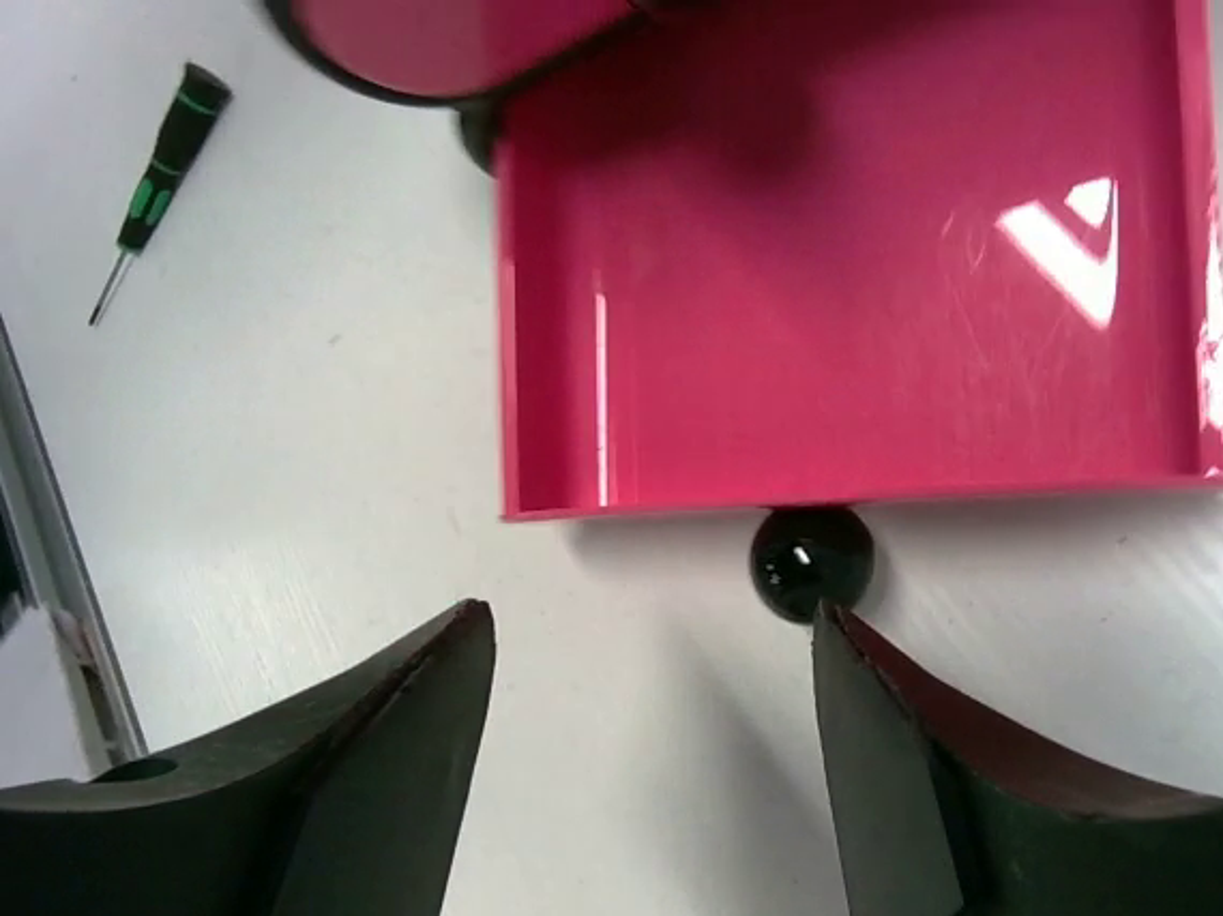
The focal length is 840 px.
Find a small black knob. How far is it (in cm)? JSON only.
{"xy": [812, 556], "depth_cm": 19.6}
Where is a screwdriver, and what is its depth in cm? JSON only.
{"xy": [198, 101], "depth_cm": 38.3}
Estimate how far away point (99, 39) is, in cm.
45.8
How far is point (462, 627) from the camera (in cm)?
12.7
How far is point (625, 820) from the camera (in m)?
0.250
